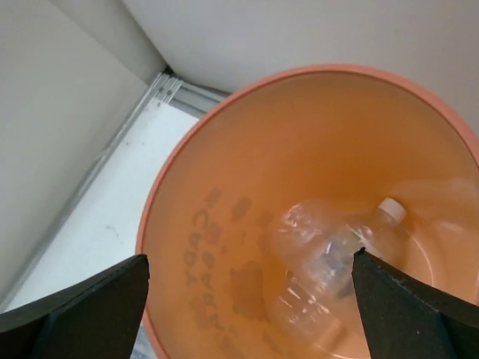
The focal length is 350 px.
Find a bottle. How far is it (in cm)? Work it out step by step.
Pixel: (317, 241)
Edge pixels: (327, 351), (340, 214)
Apparent span = sqrt((340 - 327)**2 + (351 - 214)**2) = 138 px
True span ~ 14.5 cm
Distance = focal length * true span / apparent span = 350 * 14.5 / 138 = 36.8 cm
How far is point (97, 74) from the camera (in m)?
0.67
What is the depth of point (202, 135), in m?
0.28
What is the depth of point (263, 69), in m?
0.52
